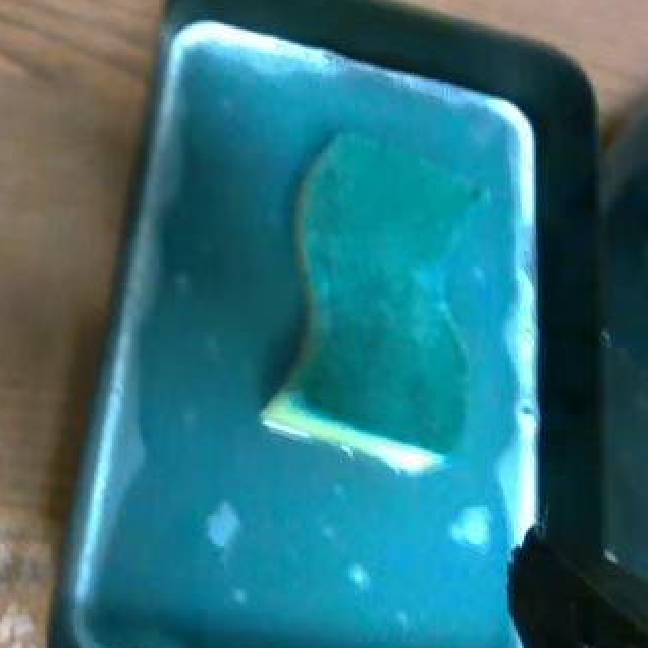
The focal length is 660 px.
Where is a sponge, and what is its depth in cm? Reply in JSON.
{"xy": [371, 396], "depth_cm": 23.7}
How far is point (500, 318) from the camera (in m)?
0.280
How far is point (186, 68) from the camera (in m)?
0.281
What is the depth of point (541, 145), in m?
0.297
